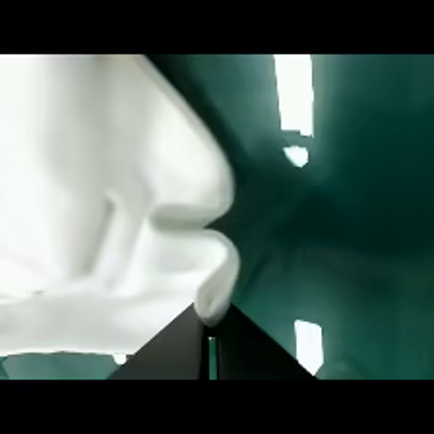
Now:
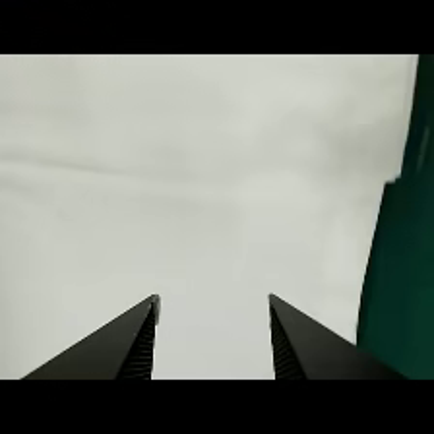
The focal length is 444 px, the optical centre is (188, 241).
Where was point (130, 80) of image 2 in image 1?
out of view
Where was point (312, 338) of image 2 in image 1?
on the gripper
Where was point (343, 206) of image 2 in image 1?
out of view
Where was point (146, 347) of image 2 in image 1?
on the gripper
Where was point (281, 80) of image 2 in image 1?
out of view
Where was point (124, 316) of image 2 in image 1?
on the gripper
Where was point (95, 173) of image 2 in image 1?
out of view
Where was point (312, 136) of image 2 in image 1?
out of view
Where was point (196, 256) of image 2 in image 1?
out of view
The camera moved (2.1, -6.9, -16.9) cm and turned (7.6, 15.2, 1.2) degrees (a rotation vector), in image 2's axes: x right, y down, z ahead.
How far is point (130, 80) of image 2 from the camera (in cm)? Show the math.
Same point in image 1: out of view, so can't triangulate
Depth by eye ~ 24.9 cm
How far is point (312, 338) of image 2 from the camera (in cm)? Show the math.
Same point in image 1: it moves with the camera, so can't triangulate
Depth by eye ~ 12.4 cm
